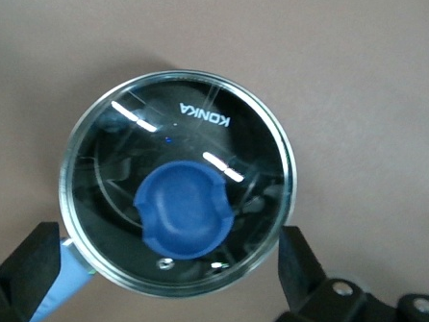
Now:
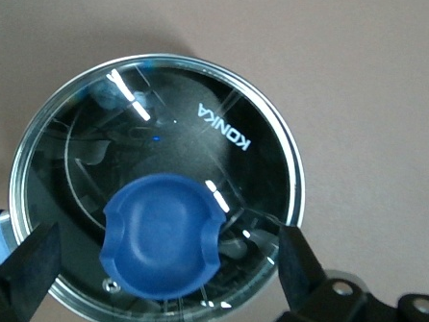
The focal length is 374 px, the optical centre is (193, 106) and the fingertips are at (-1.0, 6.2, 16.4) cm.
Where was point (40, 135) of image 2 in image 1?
[73, 172]
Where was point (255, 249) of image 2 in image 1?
[271, 200]
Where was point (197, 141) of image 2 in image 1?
[199, 134]
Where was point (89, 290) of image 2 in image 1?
[153, 277]
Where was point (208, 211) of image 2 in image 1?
[209, 180]
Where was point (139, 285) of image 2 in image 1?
[181, 251]
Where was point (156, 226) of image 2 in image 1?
[178, 205]
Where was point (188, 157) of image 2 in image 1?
[196, 149]
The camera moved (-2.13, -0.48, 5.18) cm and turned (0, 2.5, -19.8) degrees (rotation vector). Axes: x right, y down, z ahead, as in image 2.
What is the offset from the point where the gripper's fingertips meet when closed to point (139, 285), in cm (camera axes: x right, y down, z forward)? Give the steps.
Match in image 1: (181, 251)
Lens distortion: small
Without the rotation = (181, 251) rotated by (0, -2.5, 19.8) degrees = (116, 236)
Shift in y = 236 - 285 = -49 px
Pixels from centre = 236 - 106 = 130 px
Depth = (focal length × move down - pixels from centre × move ahead) / shift = (374 × (-0.48) - 130 × 5.18) / (-49) = (-179.52 - 673.4) / (-49) = -852.92 / (-49) = 17.4 cm
Right of the camera = (x - centre x) × depth / focal length = (139 - 193) × 17.4 / 374 = -2.5 cm
Down from the camera = (y - centre y) × depth / focal length = (285 - 106) × 17.4 / 374 = 8.3 cm
Offset = (right, down, depth) - fingertips = (-2.5, 8.3, 17.4) - (-1.0, 6.2, 16.4) = (-1.5, 2.1, 1.0) cm
Between the fingers? no
